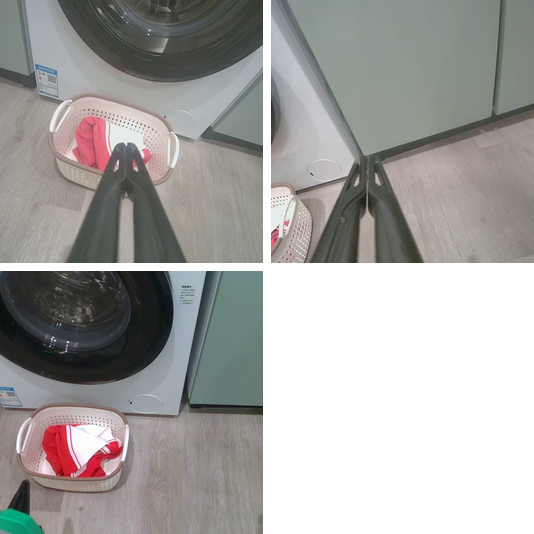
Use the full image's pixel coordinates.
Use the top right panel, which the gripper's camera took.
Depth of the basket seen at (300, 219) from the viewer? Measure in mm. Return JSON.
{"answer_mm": 485}

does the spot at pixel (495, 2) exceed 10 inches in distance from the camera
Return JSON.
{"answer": true}

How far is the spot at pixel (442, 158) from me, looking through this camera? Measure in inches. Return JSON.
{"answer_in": 27.0}

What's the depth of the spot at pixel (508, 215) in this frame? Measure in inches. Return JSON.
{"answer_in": 19.7}

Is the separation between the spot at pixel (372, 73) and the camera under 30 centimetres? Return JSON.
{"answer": false}

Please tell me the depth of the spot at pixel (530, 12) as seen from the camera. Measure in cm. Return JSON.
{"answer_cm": 49.2}

